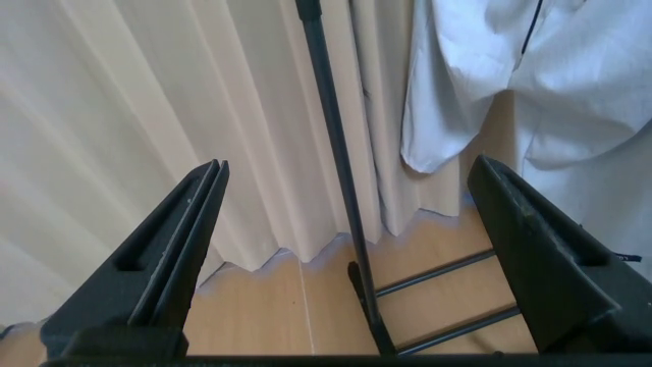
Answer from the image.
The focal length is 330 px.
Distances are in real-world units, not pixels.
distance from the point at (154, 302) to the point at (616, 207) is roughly 0.70m
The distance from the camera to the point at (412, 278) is 0.94m.
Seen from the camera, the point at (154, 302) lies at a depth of 0.10m.
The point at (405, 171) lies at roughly 0.90m from the camera.
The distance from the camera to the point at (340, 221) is 1.00m.
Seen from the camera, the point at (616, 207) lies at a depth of 0.54m.
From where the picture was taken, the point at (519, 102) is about 0.56m away.
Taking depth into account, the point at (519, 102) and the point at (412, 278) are 0.56m apart.
